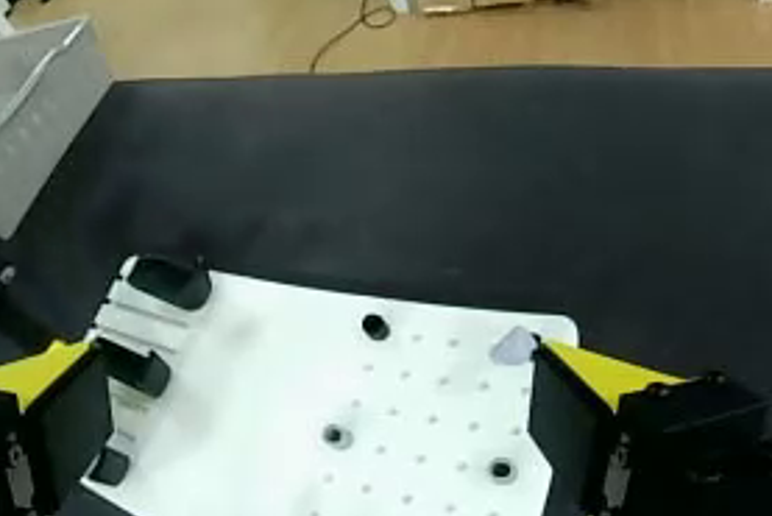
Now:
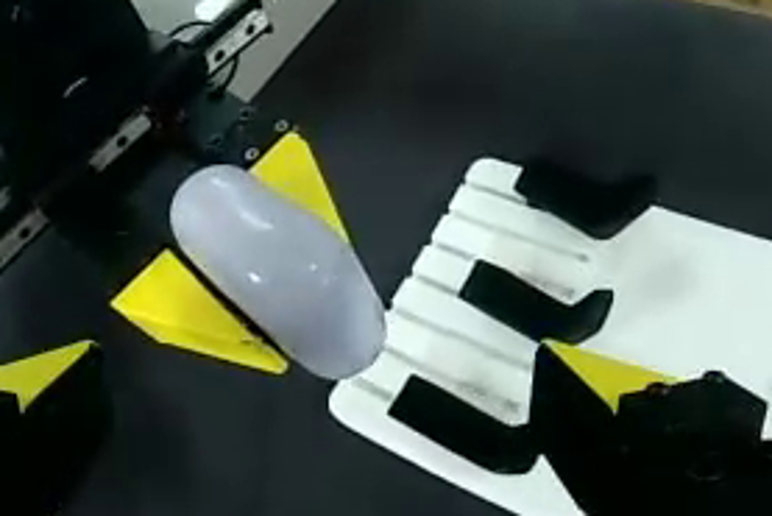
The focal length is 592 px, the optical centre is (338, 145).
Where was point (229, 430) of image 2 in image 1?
out of view
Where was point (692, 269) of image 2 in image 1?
[263, 324]
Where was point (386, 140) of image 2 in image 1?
[85, 252]
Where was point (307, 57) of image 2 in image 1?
[51, 190]
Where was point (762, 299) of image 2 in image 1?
[319, 344]
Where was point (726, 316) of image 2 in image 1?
[286, 361]
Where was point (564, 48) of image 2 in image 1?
[213, 149]
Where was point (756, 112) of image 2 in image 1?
[357, 172]
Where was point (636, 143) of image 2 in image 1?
[247, 223]
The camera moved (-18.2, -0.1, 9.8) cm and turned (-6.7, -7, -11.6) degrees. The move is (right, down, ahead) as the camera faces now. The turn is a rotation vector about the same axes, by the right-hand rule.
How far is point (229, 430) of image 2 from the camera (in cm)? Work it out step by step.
Same point in image 1: out of view, so can't triangulate
Depth by eye ≈ 26.2 cm
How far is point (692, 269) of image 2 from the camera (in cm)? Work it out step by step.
Same point in image 1: (263, 324)
Lens distortion: too large to triangulate
Depth by eye ≈ 23.4 cm
